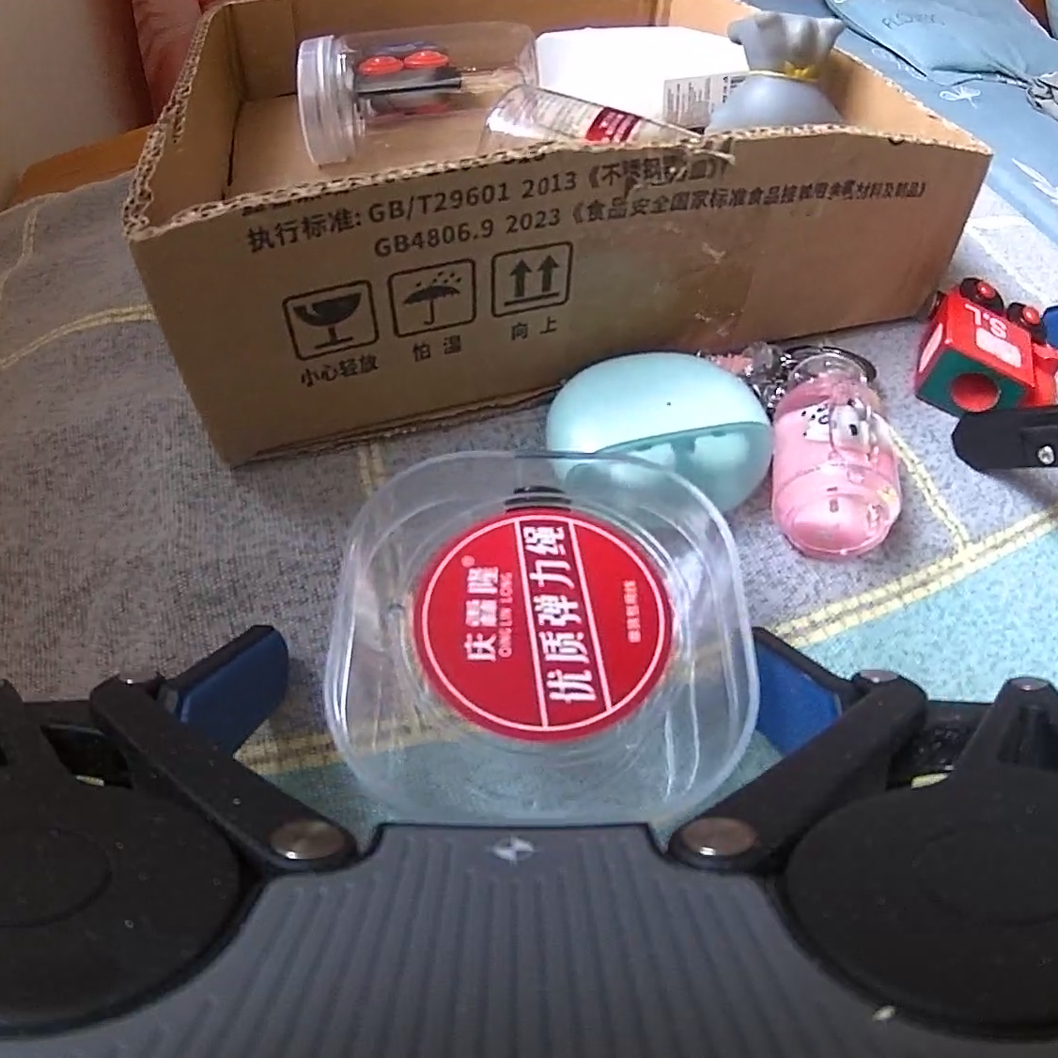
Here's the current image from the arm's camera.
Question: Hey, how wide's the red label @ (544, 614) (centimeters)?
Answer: 4.4 cm.

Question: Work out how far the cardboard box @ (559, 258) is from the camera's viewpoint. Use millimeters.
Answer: 162 mm.

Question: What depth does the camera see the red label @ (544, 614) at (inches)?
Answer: 4.6 in.

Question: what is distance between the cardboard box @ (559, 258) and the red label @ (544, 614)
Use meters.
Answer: 0.087 m.

